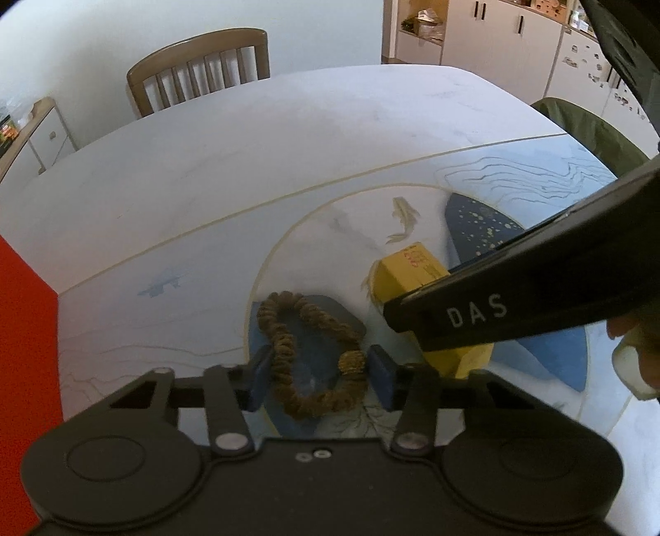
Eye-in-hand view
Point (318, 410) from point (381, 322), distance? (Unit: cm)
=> 6.4 centimeters.
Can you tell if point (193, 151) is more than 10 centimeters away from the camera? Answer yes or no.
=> Yes.
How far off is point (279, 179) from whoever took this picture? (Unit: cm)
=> 25.2 centimeters.
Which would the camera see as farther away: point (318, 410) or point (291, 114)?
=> Point (291, 114).
